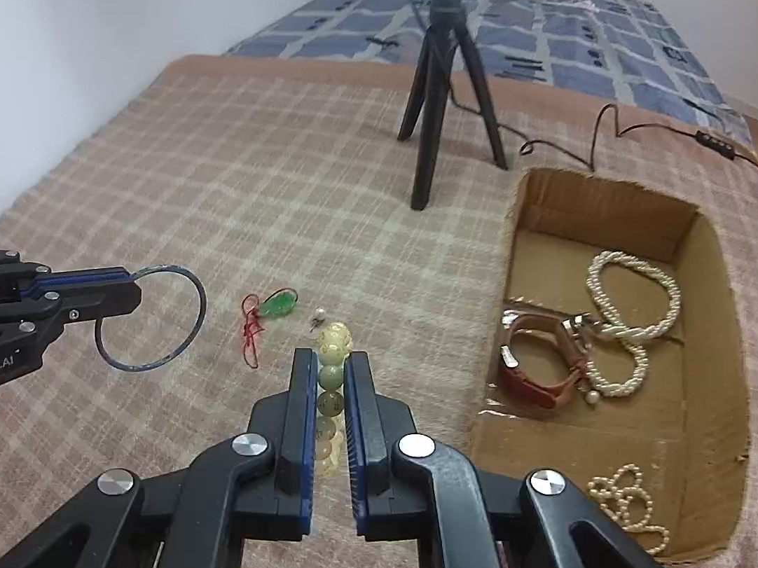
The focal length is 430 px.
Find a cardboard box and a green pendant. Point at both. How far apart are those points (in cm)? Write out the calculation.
Cardboard box: pixel (593, 210), depth: about 29.3 cm
Green pendant: pixel (281, 302), depth: about 32.2 cm
Offset in the image plane: about 25.5 cm
Depth offset = 32.2 - 29.3 = 2.9 cm
Distance = sqrt(offset in the image plane^2 + depth offset^2) = sqrt(25.5^2 + 2.9^2) = 25.7 cm
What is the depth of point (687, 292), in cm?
24.5
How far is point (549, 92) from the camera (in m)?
0.502
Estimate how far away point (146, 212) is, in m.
0.425
